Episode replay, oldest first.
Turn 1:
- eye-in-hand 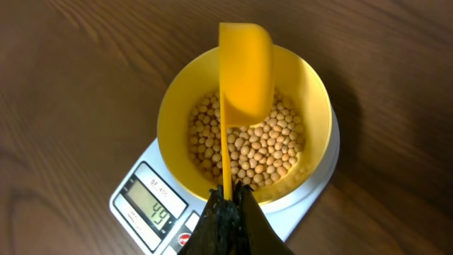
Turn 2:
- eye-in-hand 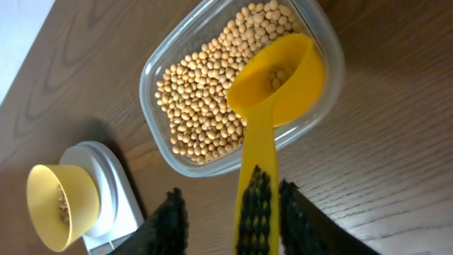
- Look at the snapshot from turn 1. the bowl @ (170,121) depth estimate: 177 millimeters
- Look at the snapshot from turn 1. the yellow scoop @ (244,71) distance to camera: 117 millimeters
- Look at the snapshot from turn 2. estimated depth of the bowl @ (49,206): 348 millimeters
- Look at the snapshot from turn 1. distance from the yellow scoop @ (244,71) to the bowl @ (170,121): 83 millimeters
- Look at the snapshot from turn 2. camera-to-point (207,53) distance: 204 millimeters
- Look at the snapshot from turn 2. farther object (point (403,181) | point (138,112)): point (138,112)
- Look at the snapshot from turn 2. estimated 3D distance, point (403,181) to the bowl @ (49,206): 449 millimeters
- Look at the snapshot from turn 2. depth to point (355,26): 187 millimeters
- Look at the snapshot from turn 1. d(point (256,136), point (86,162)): 211 millimeters
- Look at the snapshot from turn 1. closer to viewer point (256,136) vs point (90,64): point (256,136)
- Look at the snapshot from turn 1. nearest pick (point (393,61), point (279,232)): point (279,232)
